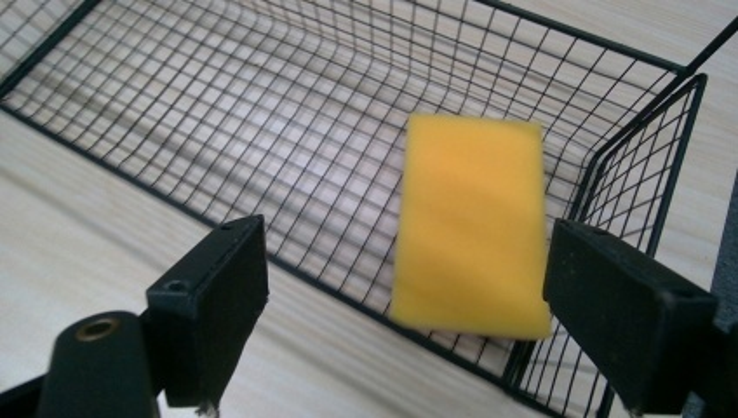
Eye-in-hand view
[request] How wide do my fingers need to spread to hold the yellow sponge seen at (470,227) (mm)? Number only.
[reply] 68
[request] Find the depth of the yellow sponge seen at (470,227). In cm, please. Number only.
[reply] 17.7
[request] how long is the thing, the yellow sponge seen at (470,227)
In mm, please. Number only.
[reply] 106
